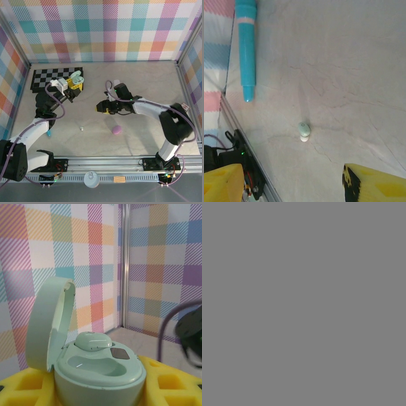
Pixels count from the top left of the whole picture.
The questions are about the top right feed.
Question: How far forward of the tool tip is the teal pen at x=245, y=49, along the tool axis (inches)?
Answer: 12.6

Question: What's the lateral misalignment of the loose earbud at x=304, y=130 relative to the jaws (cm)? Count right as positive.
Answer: 1.8

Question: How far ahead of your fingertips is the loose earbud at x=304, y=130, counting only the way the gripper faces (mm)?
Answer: 136

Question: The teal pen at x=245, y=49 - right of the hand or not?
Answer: no

